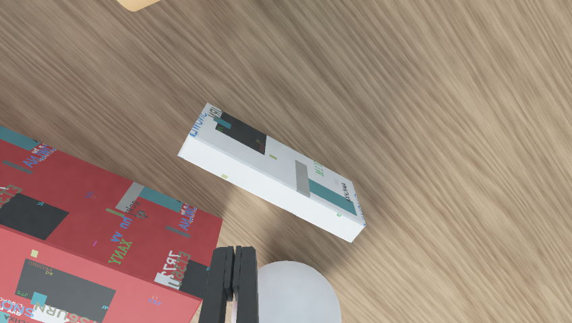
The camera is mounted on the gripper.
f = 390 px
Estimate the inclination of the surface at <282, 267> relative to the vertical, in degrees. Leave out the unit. 14
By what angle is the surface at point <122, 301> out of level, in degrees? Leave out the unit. 0
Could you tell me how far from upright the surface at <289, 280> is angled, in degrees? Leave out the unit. 6
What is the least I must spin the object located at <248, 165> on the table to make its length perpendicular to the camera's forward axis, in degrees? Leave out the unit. 31
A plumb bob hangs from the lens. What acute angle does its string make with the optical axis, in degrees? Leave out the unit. 26
